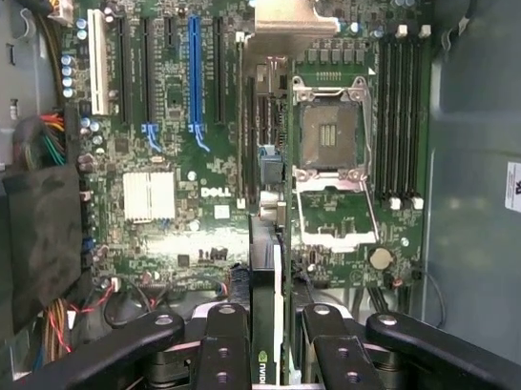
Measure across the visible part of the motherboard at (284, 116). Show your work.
Actual size ≈ 30.2 cm
Opposite edges: (80, 123), (426, 112)
Size in the image = √((426 - 80)² + (123 - 112)²) = 346 px
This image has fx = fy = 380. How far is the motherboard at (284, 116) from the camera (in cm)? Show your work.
Distance from the camera = focal length × actual size / size in the image = 380 × 30.2 / 346 = 33.2 cm
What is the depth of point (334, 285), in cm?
35.0
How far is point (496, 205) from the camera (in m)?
0.247
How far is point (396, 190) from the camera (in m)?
0.337
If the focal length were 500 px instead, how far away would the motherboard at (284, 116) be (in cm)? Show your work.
Distance from the camera = focal length × actual size / size in the image = 500 × 30.2 / 346 = 43.6 cm
